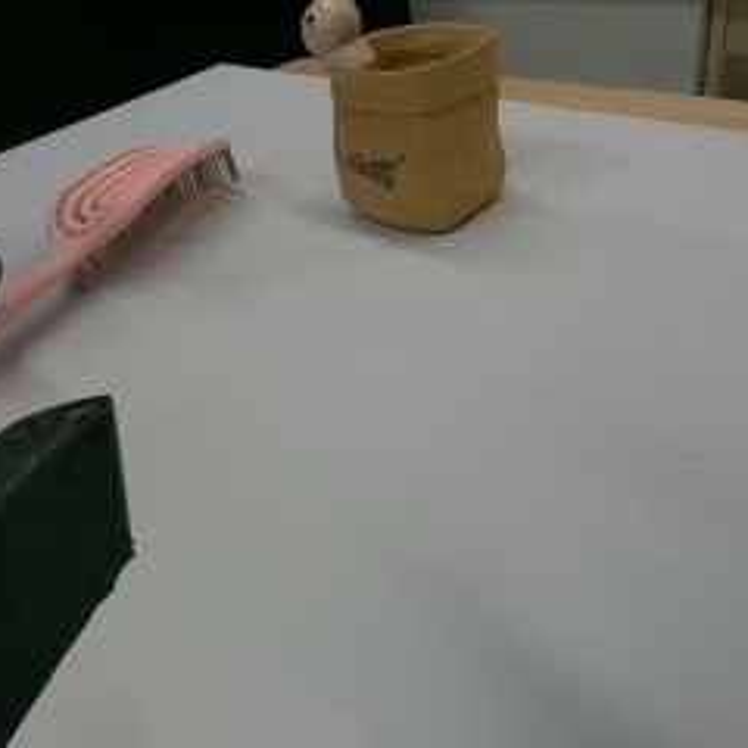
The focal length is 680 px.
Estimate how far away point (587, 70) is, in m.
1.456
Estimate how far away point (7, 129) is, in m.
1.227
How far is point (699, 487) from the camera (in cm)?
18.6
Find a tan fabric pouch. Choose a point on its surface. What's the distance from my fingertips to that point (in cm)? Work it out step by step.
Where the fingertips would meet: pixel (444, 425), depth ≈ 11.2 cm
Tan fabric pouch: pixel (419, 129), depth ≈ 28.9 cm
Forward = object depth - fingertip depth = 28.9 - 11.2 = 17.7 cm
Right of the fingertips ≈ 0.4 cm
Down from the fingertips ≈ -11.4 cm
Straight-line distance = √(forward² + right² + down²) = √(17.7² + 0.4² + (-11.4)²) = 21.1 cm
